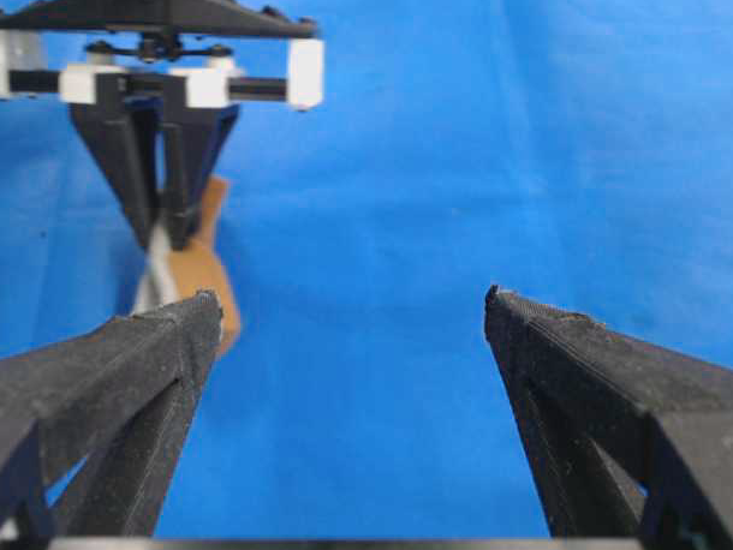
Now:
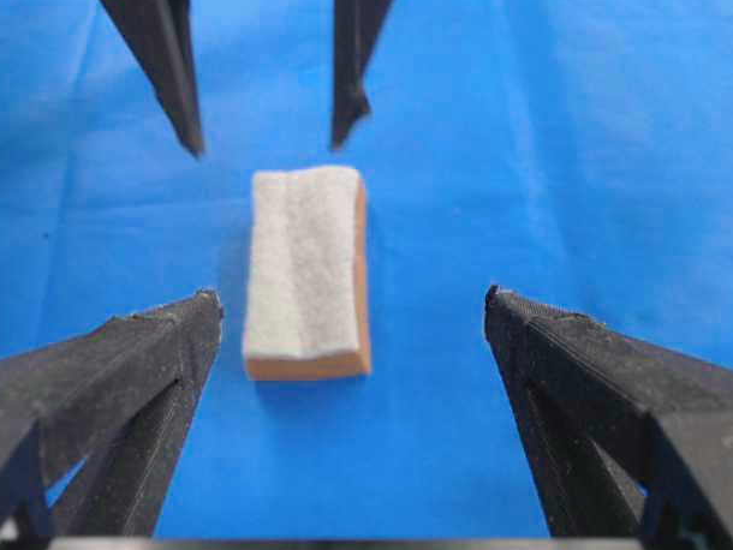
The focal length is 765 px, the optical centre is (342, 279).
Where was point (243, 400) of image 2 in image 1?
[238, 400]
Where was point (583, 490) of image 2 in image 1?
on the gripper
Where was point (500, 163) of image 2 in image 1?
[497, 164]
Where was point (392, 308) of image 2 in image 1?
[388, 308]
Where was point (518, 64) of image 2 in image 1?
[515, 65]
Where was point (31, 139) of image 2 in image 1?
[28, 140]
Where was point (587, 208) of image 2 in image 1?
[584, 208]
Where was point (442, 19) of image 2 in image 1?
[440, 21]
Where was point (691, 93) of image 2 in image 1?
[688, 94]
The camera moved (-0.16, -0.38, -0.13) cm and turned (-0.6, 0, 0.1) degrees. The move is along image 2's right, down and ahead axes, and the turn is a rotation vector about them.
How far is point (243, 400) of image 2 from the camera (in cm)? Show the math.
In image 1: (238, 400)
Lens distortion: small
With the camera's turn undone = (238, 400) rotated by (0.6, 0, -0.1) degrees = (238, 392)
Parallax in y = 392 - 400 = -8 px, too small to triangulate
Depth ≈ 36.6 cm
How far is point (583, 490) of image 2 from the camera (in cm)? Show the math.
In image 1: it moves with the camera, so can't triangulate
Depth ≈ 12.6 cm
